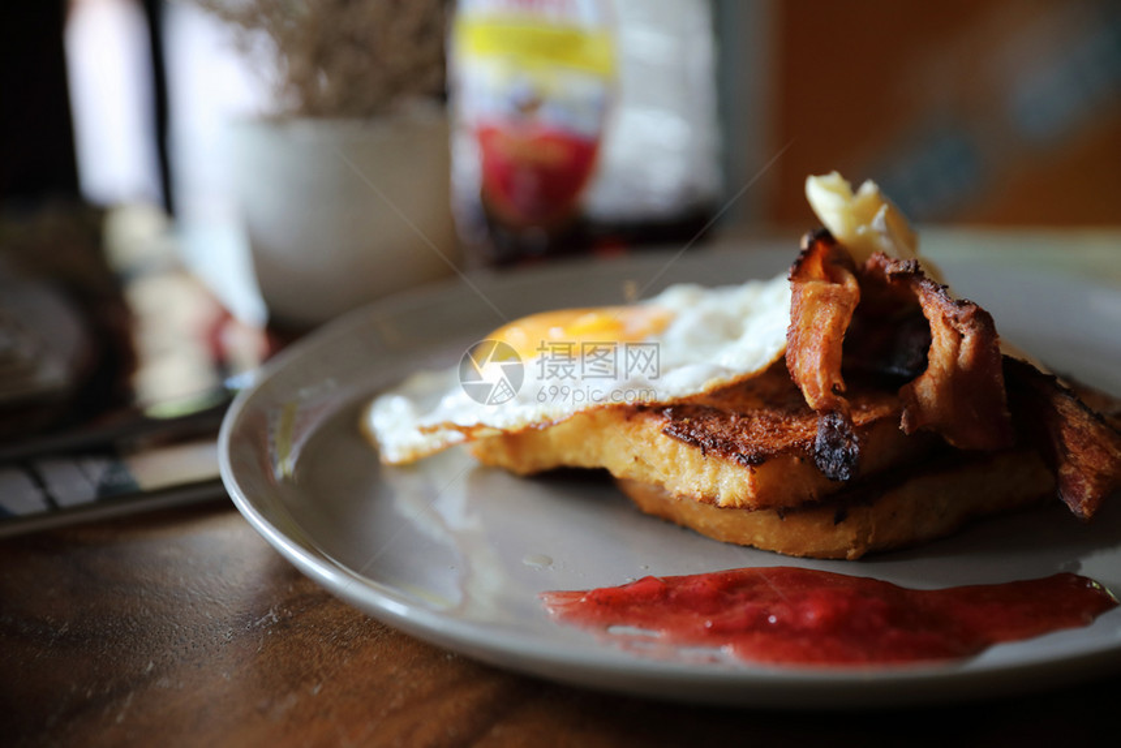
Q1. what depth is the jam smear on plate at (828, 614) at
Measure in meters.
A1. Approximately 0.260 meters.

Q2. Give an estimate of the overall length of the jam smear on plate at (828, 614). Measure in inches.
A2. Approximately 4.0 inches.

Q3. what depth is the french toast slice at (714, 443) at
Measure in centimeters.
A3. Approximately 29.7 centimeters.

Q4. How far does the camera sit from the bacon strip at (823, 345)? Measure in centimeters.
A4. Approximately 29.2 centimeters.

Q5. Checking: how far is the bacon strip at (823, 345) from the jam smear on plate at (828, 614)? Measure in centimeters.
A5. Approximately 5.8 centimeters.

